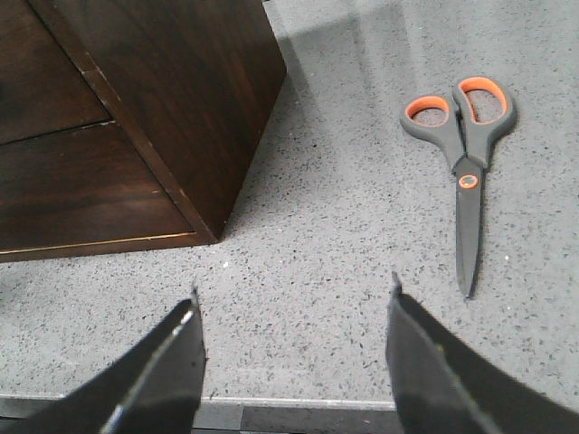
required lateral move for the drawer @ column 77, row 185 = left
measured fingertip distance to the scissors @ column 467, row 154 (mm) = 225
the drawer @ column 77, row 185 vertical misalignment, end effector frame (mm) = 24 down
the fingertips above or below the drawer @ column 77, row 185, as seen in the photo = below
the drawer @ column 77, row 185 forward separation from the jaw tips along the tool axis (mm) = 200
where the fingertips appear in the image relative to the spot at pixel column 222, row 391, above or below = above
